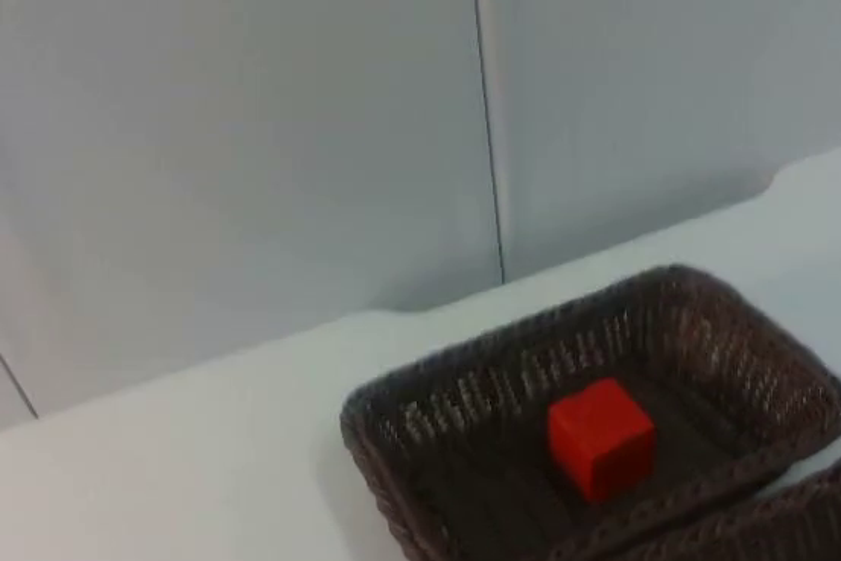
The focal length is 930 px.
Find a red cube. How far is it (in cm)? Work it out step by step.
Location: (599, 432)
Edge pixels: (580, 393), (627, 488)
Apparent span = sqrt((627 - 580)^2 + (488 - 393)^2) = 106 px
Real span: about 6.8 cm
Distance from the camera = focal length * real span / apparent span = 930 * 6.8 / 106 = 59.7 cm
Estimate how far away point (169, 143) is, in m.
0.633
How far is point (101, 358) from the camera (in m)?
0.716
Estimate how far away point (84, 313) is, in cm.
68.7
